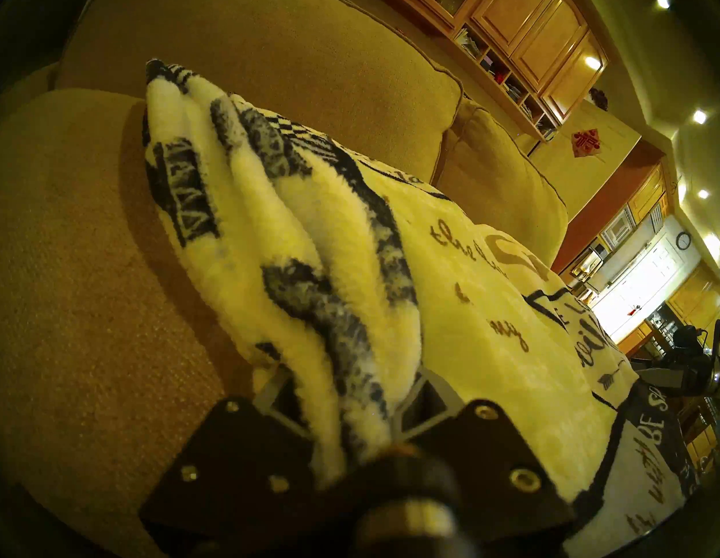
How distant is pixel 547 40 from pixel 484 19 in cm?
60.5

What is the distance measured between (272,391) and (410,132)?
18.35 inches

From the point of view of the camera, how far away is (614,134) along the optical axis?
2.031m

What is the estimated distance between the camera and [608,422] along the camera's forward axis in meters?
0.193

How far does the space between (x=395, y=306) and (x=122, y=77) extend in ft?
1.331

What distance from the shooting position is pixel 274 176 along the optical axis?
9.7 centimetres

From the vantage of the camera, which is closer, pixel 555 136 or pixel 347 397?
pixel 347 397

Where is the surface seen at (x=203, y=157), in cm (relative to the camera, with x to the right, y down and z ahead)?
(-5.8, -4.5, 9.7)

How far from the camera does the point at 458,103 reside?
51.9cm

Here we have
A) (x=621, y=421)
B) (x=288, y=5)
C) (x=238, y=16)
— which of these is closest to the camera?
(x=621, y=421)

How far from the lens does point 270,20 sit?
0.295 m

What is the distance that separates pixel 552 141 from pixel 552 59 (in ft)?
3.022

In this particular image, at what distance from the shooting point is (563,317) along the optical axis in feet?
1.210

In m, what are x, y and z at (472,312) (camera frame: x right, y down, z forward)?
(0.067, 0.020, 0.163)

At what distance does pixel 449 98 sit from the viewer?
488 mm

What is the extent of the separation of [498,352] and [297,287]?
122mm

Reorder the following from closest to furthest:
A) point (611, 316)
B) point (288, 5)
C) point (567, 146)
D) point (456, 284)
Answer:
point (456, 284), point (288, 5), point (567, 146), point (611, 316)

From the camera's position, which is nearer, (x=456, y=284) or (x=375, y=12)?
(x=456, y=284)

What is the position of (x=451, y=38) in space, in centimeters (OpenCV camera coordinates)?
(56.1, -148.9, 149.0)

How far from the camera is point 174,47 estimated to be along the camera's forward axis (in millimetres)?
259

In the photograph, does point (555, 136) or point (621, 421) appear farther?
point (555, 136)

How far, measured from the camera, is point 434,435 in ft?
0.221
